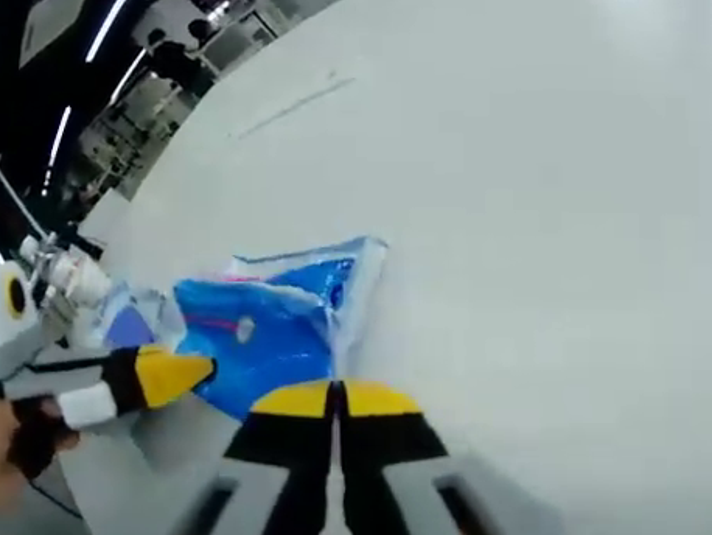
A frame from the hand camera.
is the spot at pixel [390, 216] further away than 10in from cam
Answer yes or no.

no

Quick one: depth of the spot at pixel [272, 75]? Answer in inches.

approximately 20.9in

At what distance from the camera does the spot at pixel [282, 3] appear? Answer in inches.

approximately 71.2in

Find the real distance, not the image one, between the spot at pixel [271, 59] and the spot at pixel [69, 190]. Answer in inches.

approximately 236.9in

